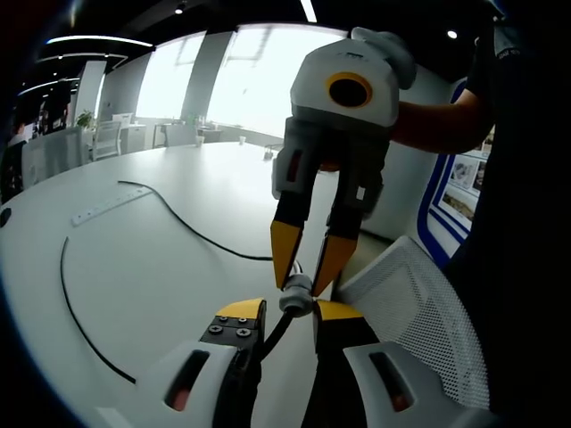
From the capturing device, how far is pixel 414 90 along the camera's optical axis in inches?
62.86

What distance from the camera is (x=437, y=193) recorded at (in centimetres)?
153.9

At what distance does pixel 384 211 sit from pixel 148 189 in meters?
2.502

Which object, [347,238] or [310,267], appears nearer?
[347,238]

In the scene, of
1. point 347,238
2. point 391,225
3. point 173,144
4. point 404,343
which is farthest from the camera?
point 391,225

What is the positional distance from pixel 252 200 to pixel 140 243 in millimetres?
396

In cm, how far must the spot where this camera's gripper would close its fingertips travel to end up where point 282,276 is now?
2.2

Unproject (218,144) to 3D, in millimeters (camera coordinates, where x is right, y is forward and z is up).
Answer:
(-637, 1536, 645)

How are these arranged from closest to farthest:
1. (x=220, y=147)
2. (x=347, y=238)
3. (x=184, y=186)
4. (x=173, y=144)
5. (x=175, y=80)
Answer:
(x=347, y=238) < (x=184, y=186) < (x=173, y=144) < (x=220, y=147) < (x=175, y=80)

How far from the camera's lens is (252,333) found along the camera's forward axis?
0.237ft

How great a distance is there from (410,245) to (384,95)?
0.255 meters

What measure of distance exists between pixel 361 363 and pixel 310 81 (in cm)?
13.9

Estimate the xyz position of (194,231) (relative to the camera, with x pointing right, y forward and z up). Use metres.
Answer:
(-0.209, 0.384, -0.034)

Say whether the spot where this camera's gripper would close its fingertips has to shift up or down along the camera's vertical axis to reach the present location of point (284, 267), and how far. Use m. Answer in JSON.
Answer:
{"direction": "up", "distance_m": 0.023}

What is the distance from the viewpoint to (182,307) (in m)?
0.220

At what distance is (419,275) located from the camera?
21.9 cm

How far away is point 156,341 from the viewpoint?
0.156 meters

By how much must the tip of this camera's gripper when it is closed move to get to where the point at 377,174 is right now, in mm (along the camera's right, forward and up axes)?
(63, 13, 90)

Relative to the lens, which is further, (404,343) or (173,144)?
(173,144)

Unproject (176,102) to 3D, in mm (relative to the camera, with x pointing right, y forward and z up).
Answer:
(-2203, 2711, 2238)

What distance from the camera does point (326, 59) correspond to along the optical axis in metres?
0.075

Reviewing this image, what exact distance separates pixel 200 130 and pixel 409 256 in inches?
114.96

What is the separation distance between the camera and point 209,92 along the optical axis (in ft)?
8.139

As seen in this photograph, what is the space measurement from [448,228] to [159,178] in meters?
2.123

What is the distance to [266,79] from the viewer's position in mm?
2238

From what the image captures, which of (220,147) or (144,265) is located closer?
(144,265)

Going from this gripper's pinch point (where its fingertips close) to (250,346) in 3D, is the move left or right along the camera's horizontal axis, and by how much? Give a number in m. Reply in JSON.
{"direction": "left", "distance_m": 0.019}
